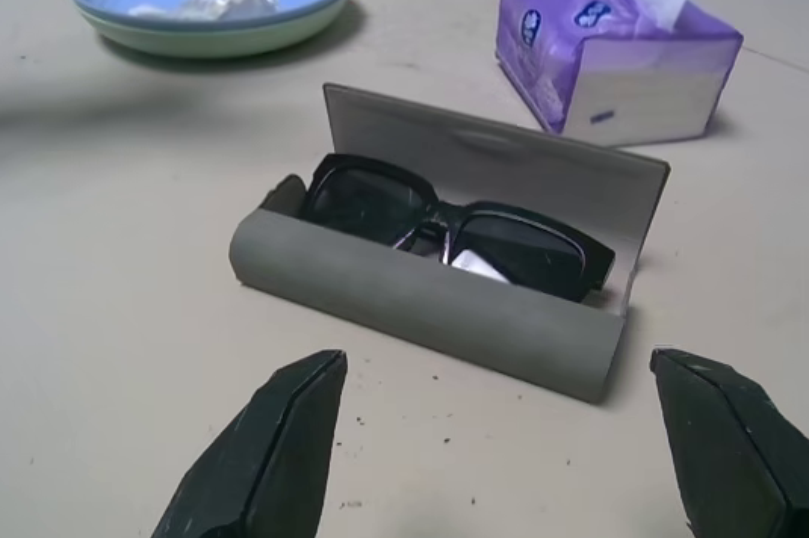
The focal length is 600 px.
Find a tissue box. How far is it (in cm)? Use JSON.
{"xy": [604, 79], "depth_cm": 30.7}
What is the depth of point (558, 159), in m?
0.244
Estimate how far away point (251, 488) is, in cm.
8.1
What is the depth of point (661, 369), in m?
0.120
